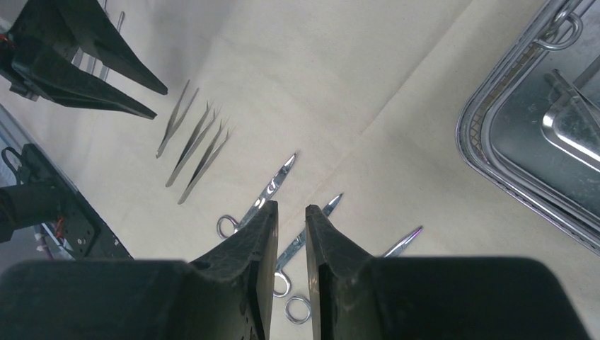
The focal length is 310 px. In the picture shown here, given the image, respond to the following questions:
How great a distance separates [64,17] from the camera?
0.699ft

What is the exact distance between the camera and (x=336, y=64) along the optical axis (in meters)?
0.25

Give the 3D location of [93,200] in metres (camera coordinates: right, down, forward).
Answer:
(-0.288, 0.038, 0.431)

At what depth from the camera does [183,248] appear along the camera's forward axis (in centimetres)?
36.7

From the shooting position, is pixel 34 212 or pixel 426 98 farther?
pixel 34 212

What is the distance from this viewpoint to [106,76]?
14.90 inches

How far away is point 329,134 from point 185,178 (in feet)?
0.59

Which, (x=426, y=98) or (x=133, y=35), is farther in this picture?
(x=133, y=35)

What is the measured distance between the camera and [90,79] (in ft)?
0.76

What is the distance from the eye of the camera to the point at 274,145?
0.29 metres

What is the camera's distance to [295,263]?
301mm

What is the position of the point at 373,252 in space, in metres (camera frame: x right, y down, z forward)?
(0.067, 0.068, 0.264)

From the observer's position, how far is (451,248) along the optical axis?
9.30 inches

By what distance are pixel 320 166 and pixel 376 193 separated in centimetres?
5.4

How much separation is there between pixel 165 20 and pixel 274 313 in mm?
333

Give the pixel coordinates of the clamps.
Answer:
[263,197]

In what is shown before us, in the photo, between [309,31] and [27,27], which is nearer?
[27,27]
